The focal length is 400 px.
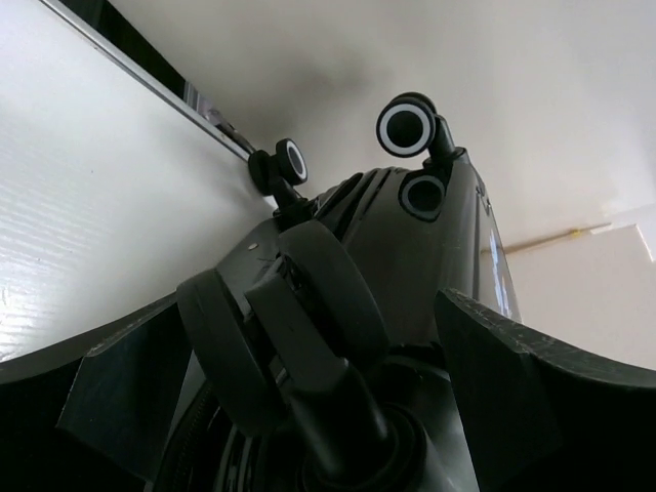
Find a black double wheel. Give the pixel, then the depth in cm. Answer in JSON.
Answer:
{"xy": [328, 297], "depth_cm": 11.2}

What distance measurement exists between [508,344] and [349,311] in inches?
1.65

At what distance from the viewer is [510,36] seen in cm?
37.5

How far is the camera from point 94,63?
0.301 meters

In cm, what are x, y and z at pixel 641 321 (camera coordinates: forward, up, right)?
(70.9, -13.6, 55.9)

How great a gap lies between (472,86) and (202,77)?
0.929ft

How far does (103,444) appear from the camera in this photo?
0.278 ft

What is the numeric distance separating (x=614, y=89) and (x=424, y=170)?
286mm

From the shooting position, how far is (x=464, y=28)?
36.4 centimetres

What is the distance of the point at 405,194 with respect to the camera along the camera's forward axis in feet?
1.016

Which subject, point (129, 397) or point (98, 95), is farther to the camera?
point (98, 95)

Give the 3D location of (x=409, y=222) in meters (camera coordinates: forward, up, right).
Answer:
(0.265, 0.016, 0.052)

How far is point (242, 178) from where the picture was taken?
44.3 centimetres

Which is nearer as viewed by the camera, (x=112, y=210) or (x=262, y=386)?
(x=262, y=386)

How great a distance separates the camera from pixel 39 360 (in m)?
0.080

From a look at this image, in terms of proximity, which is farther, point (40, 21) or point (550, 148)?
point (550, 148)

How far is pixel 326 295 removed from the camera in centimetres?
11.2

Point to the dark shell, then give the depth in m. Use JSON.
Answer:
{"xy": [451, 257], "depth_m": 0.229}

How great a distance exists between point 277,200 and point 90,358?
339 millimetres
